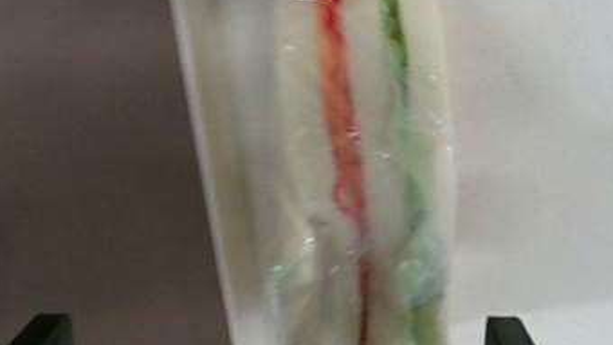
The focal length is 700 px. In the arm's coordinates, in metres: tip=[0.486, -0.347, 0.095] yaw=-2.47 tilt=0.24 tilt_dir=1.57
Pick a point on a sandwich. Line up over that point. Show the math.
Sandwich: pixel (366, 221)
Where the gripper would land: (314, 235)
Gap right in the picture ≈ 0.015 m
Gap up in the picture ≈ 0.004 m
Picture right, in the arm's axes = (cos(yaw), sin(yaw)) = (cos(-2.47), sin(-2.47)) = (-0.783, -0.622)
Picture up, in the arm's axes = (-sin(yaw), cos(yaw)) = (0.622, -0.783)
Move = gap right × picture right + gap up × picture up = 0.015 × (-0.783, -0.622) + 0.004 × (0.622, -0.783) = (-0.009, -0.012) m
New position = tip + move = (0.486, -0.347) + (-0.009, -0.012) = (0.477, -0.359) m
Length of the move = √((-0.009)² + (-0.012)²) = 0.015 m
Lined up before moving (within 0.02 m)? 0.015 < 0.02, so yes
